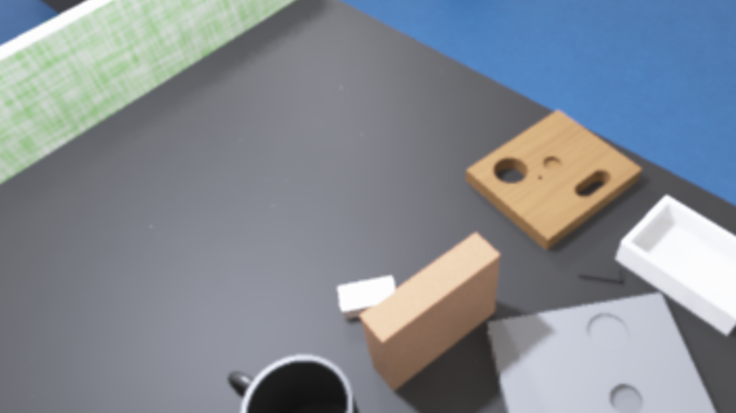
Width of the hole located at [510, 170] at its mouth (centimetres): 4.0
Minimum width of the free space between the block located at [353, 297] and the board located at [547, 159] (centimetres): 15.2
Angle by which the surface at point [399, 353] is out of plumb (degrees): 0
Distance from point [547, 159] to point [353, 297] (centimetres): 28.0
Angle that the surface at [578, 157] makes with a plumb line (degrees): 90
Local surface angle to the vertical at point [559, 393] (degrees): 90
